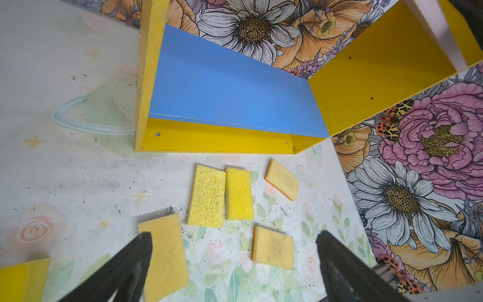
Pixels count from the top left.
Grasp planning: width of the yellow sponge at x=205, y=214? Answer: 7.5 centimetres
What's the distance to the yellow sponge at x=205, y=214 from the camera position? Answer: 36.2 centimetres
